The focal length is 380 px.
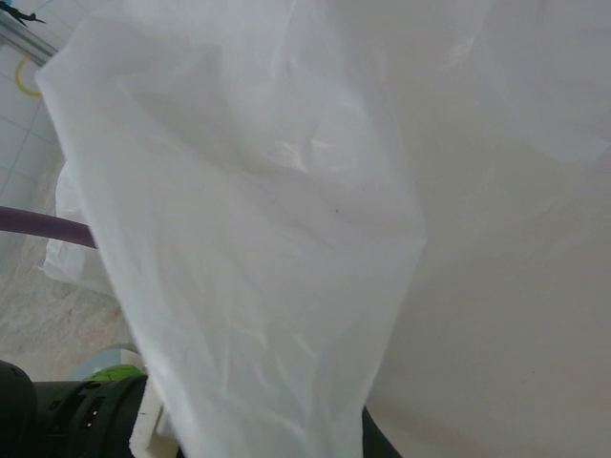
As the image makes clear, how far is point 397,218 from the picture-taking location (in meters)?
0.178

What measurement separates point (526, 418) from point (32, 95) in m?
0.931

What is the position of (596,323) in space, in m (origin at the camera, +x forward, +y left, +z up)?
(0.199, -0.155, -0.051)

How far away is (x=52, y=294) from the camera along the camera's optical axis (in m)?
0.514

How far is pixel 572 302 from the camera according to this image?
207mm

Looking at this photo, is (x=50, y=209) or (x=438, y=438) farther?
(x=50, y=209)

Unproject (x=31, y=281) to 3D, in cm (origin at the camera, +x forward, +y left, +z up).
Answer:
(55.7, 41.8, -7.9)

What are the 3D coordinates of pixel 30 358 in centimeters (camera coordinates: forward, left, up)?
(48.7, 36.8, -17.0)

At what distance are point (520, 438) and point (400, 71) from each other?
0.686 ft

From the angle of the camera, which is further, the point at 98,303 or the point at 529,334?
the point at 98,303

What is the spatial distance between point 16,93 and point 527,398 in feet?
3.029

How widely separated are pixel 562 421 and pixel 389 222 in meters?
0.139

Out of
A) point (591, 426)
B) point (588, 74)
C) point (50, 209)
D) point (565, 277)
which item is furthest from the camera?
point (50, 209)

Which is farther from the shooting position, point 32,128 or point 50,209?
point 32,128

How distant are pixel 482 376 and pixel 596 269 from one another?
0.087 metres

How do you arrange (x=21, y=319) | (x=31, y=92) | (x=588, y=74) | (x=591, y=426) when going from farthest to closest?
(x=31, y=92), (x=21, y=319), (x=588, y=74), (x=591, y=426)

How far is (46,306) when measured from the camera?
509mm

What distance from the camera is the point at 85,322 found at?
0.448m

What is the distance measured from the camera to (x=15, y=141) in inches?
28.05

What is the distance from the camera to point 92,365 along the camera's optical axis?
40.4 centimetres

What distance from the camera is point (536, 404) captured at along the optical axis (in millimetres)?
199

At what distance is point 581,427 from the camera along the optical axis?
0.615 feet

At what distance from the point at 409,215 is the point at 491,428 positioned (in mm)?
131
